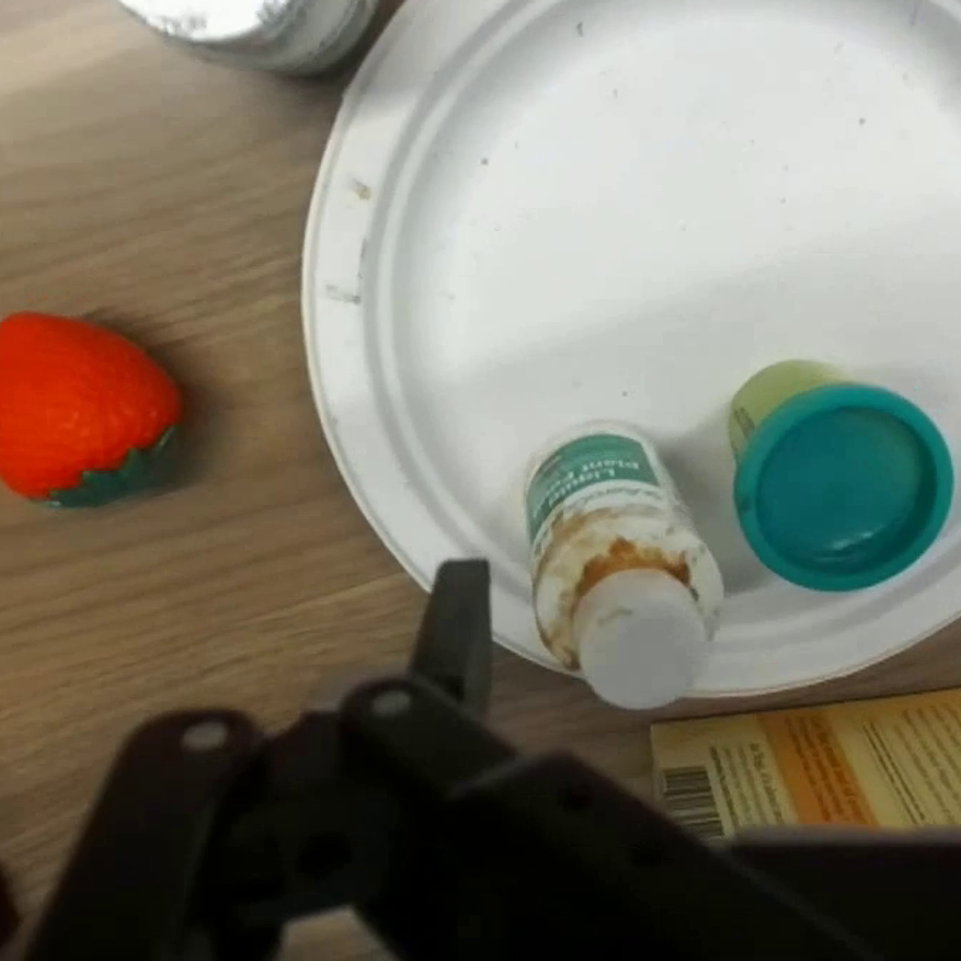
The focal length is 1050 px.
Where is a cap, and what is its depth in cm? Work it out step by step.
Position in the image: (638, 620)
Opposite edges: (632, 569), (654, 705)
Size in pixels = √((654 - 632)² + (705 - 569)²) = 138 px
Physical size ≈ 2.8 cm
Depth = focal length × physical size / size in pixels = 1050 × 2.8 / 138 = 21.3 cm
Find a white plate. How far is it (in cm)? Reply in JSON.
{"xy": [720, 153], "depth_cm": 27.0}
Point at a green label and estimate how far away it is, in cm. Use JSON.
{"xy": [606, 456], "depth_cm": 26.3}
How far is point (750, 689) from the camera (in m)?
0.304
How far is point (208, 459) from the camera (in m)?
0.291
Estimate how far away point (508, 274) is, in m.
0.277
